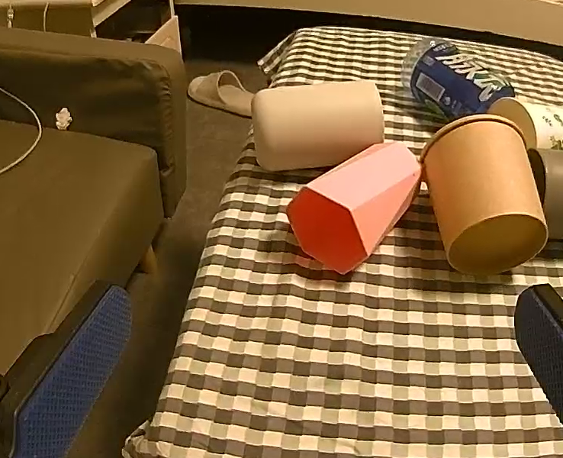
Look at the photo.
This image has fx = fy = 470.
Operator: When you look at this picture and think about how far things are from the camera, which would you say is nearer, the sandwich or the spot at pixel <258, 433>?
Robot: This image doesn't seem to have a sandwich in it.
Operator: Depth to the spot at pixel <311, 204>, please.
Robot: 0.304 metres
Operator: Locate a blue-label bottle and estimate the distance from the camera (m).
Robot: <450, 82>, 0.408 metres
